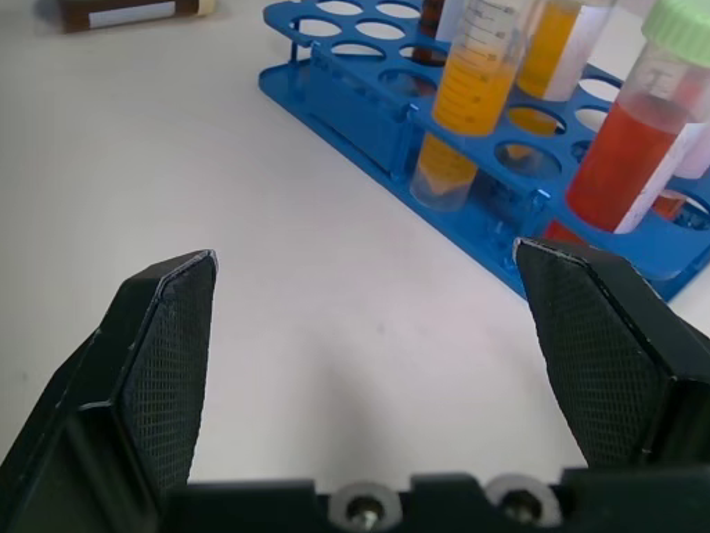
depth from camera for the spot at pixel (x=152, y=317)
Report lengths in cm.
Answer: It's about 7.2cm away.
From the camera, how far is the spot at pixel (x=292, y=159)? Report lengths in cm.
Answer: I'd estimate 28.0cm.
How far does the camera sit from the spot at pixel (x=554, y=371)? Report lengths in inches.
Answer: It's about 3.6in away.
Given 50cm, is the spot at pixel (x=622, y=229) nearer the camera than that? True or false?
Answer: true
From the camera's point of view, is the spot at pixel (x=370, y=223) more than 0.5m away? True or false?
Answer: false
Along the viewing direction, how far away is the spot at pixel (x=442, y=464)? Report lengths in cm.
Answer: I'd estimate 17.8cm.
